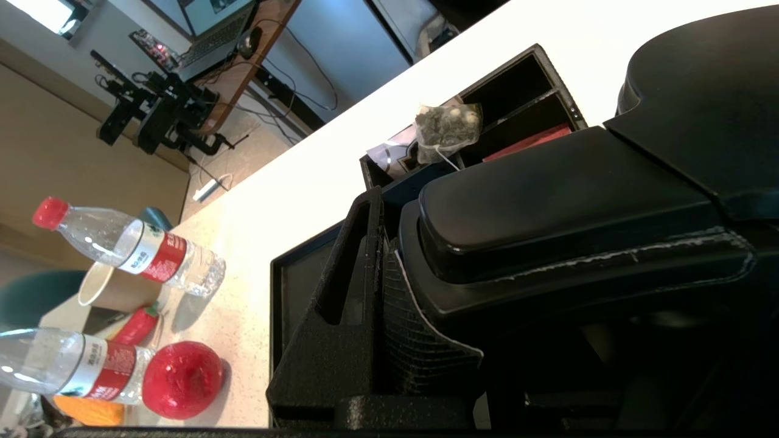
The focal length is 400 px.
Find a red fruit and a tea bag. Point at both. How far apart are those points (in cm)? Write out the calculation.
Red fruit: at (183, 381), depth ≈ 40.3 cm
Tea bag: at (447, 125), depth ≈ 28.2 cm
Gap in the image plane ≈ 34.3 cm
Depth gap = 40.3 − 28.2 = 12.1 cm
Distance = √(gap in the image plane² + depth gap²) = √(34.3² + 12.1²) = 36.4 cm
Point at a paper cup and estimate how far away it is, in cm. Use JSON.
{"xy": [116, 288], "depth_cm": 54.0}
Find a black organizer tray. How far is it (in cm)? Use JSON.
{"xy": [548, 73], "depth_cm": 26.7}
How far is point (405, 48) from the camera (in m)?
1.74
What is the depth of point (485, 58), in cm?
44.5
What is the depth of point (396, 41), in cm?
170.5
